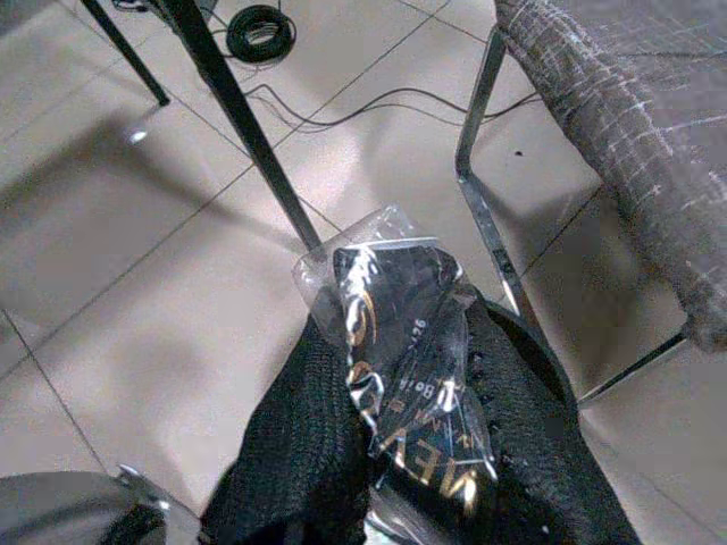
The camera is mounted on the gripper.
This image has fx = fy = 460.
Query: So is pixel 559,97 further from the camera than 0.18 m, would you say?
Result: yes
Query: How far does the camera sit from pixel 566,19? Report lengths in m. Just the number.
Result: 0.393
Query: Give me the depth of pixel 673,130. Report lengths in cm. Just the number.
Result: 32.3
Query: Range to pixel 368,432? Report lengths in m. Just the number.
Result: 0.061
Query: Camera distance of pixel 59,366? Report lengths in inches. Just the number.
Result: 30.8
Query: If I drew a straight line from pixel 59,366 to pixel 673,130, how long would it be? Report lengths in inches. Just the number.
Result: 35.9
